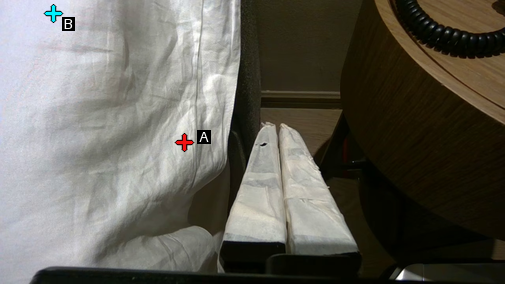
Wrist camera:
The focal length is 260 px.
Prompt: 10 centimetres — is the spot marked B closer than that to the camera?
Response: no

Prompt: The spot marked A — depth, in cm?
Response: 19.9 centimetres

